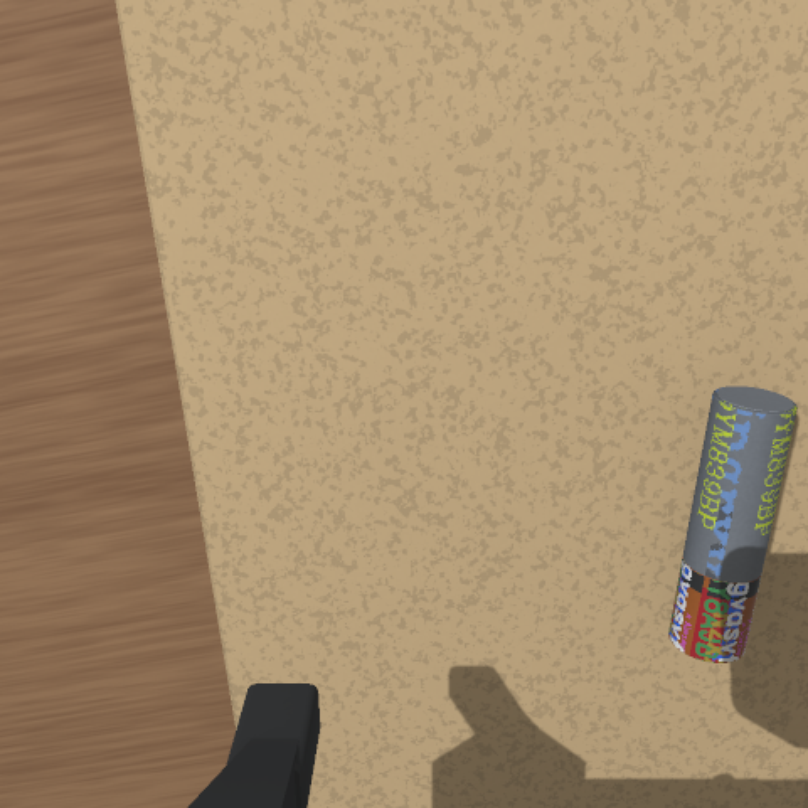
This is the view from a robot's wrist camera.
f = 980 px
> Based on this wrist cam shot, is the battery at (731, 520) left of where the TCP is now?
No
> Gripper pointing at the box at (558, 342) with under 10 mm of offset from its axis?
No
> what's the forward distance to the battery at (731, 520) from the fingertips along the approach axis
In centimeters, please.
Only counting the approach direction, the battery at (731, 520) is forward of the fingertip plane by 5.2 cm.
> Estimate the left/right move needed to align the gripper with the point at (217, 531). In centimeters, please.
In the left-right direction, the point at (217, 531) is displaced from the claw by 6.8 cm left.
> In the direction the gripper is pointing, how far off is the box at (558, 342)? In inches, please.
The forward offset of the box at (558, 342) from the gripper's fingertips along the approach axis is 2.6 in.
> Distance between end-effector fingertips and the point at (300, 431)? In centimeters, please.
The distance from the fingertips to the point at (300, 431) is 8.4 cm.
